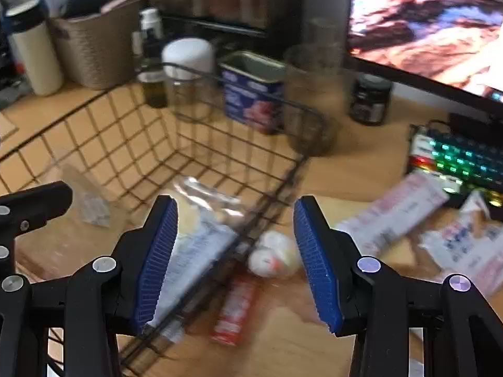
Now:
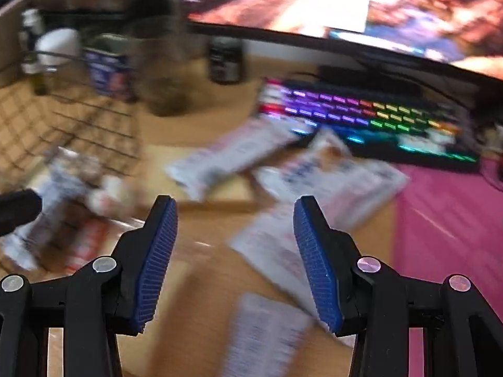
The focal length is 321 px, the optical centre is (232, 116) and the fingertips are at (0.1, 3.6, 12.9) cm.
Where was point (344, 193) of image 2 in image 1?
[493, 261]
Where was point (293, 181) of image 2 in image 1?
[452, 246]
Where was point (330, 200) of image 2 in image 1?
[482, 267]
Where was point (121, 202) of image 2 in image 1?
[289, 264]
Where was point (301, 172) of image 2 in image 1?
[458, 237]
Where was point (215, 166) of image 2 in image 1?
[387, 228]
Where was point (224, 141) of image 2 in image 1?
[390, 198]
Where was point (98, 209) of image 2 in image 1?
[261, 271]
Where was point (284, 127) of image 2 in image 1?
[438, 185]
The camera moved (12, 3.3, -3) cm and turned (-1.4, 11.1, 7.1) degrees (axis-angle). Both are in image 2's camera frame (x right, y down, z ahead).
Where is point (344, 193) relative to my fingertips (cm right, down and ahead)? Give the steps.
Match in image 1: (493, 261)
Lens distortion: too large to triangulate
Estimated depth ≈ 30.0 cm
Right of the camera ≈ 11.1 cm
Down from the camera ≈ 7.6 cm
From the fingertips = (right, down, depth) - fingertips = (11.1, 7.6, 30.0) - (0.1, 3.6, 12.9) = (11.0, 4.0, 17.1) cm
If I closed now, would that point be between the fingertips? no
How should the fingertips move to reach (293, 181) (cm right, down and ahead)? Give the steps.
Match in image 1: (452, 246)
Lens distortion: too large to triangulate
Estimated depth ≈ 31.3 cm
Right of the camera ≈ 6.1 cm
Down from the camera ≈ 6.5 cm
From the fingertips = (right, down, depth) - fingertips = (6.1, 6.5, 31.3) - (0.1, 3.6, 12.9) = (6.0, 2.9, 18.4) cm
If I closed now, would that point be between the fingertips? no
